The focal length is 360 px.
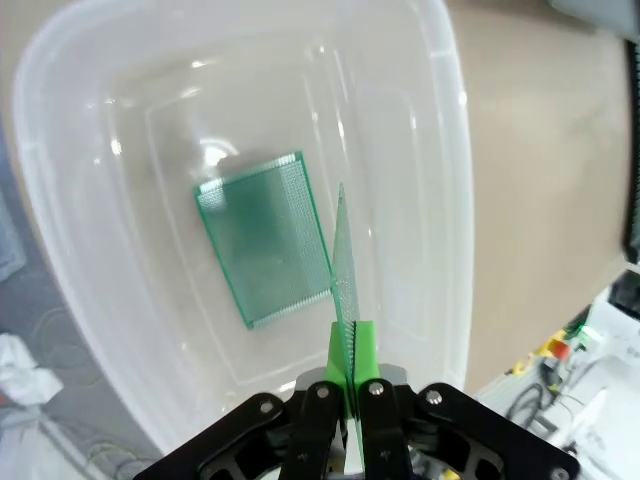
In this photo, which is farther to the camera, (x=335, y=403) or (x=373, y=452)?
(x=335, y=403)

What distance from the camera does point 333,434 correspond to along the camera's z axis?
0.09 m

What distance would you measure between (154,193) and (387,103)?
167 millimetres

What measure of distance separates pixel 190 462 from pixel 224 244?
7.49 inches

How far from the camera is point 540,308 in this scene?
461 millimetres

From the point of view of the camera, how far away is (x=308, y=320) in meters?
0.30

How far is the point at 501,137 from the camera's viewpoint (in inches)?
12.86

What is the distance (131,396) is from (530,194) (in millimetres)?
460

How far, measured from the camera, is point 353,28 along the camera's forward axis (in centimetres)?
21.6

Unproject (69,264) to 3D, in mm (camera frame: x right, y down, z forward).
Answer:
(-180, 14, 216)

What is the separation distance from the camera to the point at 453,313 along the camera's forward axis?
23.4 cm

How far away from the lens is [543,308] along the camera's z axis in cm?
46.5

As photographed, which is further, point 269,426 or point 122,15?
point 122,15

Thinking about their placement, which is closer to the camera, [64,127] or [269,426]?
[269,426]

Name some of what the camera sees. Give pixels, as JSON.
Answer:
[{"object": "PCB", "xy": [342, 260]}]

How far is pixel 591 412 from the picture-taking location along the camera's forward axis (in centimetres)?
99.9

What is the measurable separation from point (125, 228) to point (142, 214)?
0.63 inches

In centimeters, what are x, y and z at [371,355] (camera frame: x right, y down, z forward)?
(1.8, 3.9, 12.4)
